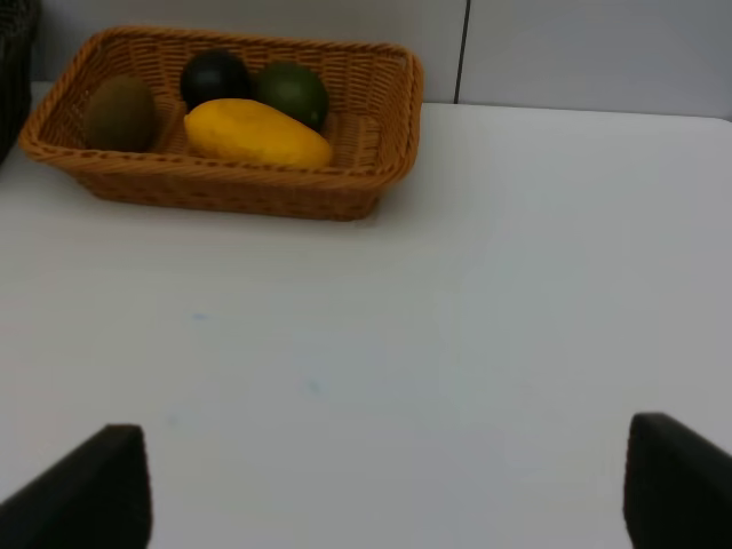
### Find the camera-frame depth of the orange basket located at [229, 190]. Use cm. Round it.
53 cm.

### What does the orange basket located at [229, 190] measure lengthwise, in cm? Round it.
30 cm.

